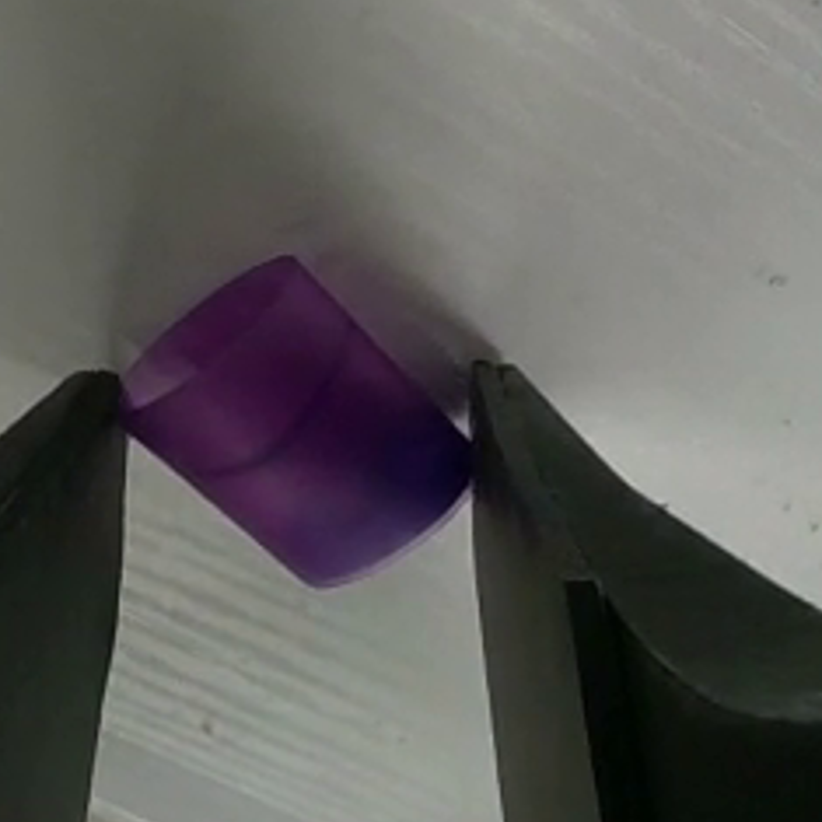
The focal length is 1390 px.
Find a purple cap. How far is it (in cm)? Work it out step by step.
Pixel: (267, 400)
Opposite edges: (186, 316), (405, 546)
Span in pixels = √((405 − 186)² + (546 − 316)²) = 318 px
True span ≈ 3.4 cm
Depth = focal length × true span / span in pixels = 1390 × 3.4 / 318 = 14.9 cm
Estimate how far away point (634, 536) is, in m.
0.096
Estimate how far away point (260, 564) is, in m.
0.167
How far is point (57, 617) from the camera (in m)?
0.102
